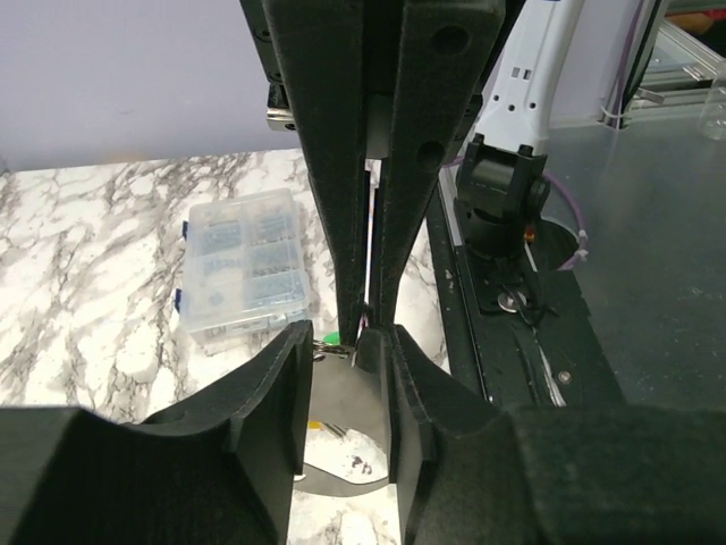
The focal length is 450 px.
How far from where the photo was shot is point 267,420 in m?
0.089

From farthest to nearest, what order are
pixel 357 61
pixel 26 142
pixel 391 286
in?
pixel 26 142
pixel 391 286
pixel 357 61

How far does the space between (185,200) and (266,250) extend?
0.737 ft

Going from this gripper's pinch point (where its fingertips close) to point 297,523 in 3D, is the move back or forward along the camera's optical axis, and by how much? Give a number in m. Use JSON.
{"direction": "forward", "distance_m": 0.208}

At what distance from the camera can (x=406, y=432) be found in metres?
0.083

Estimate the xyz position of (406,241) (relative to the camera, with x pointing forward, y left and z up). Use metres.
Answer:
(0.141, -0.013, 0.012)

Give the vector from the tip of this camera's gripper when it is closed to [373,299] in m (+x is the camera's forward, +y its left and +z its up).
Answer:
(0.007, -0.009, 0.011)

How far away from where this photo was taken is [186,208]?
0.652m

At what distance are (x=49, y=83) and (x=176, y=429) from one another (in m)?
0.843

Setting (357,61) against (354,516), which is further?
(354,516)

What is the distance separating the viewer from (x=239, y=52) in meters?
0.658

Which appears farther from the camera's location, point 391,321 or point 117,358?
point 117,358

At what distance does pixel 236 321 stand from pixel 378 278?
0.348m

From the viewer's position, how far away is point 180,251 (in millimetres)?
589

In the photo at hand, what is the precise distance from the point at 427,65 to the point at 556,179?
0.593 m

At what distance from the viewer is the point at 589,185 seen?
2.028ft

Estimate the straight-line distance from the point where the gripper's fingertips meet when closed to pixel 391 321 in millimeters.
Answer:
21

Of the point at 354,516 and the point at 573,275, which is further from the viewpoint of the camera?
the point at 573,275

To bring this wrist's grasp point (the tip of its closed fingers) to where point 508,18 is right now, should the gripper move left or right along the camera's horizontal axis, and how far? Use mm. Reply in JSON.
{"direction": "right", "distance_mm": 46}

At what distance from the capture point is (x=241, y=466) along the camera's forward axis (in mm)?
71

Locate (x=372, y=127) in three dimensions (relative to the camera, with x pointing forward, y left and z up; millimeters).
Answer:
(122, -2, 41)

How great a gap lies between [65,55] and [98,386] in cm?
51.5

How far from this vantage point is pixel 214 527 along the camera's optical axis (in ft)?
0.218

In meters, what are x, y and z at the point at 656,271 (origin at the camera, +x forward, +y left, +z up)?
(0.504, -0.332, 0.007)

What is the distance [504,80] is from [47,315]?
0.572 metres

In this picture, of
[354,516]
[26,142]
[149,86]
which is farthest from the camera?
[26,142]

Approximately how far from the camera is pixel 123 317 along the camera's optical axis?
1.701 feet
